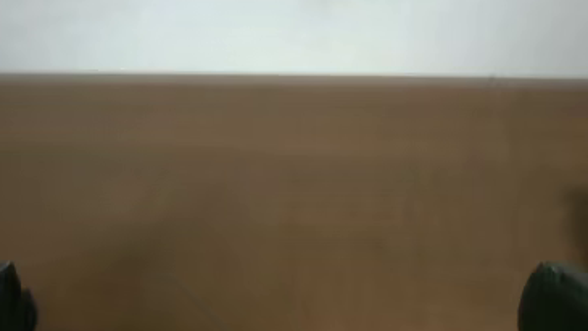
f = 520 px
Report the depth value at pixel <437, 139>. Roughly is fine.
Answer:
21 in.
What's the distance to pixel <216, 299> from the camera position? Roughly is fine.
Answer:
16 in.
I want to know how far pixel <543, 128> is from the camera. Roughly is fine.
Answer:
21 in.
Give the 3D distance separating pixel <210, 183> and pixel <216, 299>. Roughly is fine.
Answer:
5 in.
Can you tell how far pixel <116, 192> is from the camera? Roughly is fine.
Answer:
20 in.
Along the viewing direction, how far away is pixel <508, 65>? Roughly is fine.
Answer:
24 in.
